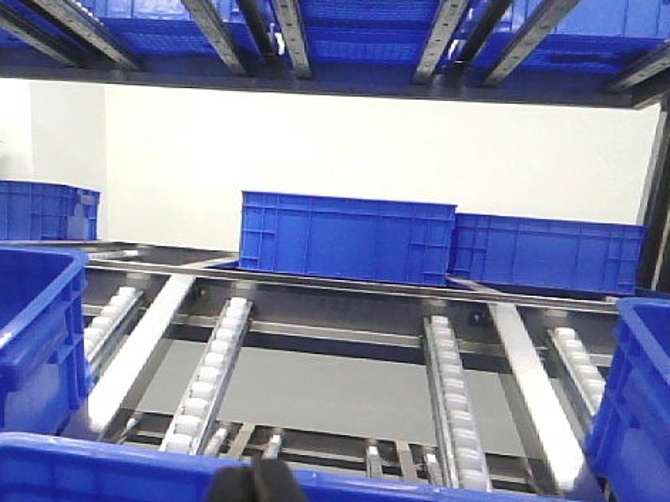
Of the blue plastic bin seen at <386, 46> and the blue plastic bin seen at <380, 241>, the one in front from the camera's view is the blue plastic bin seen at <380, 241>.
